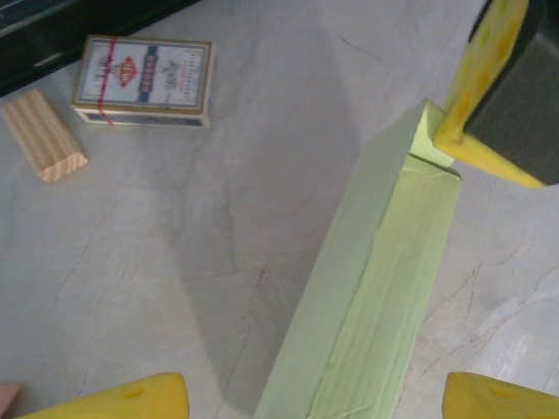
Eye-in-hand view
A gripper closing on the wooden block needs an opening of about 1.2 in.
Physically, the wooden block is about 2.5 in in length.
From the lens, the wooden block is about 10.1 in away.
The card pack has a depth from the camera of 10.6 in.
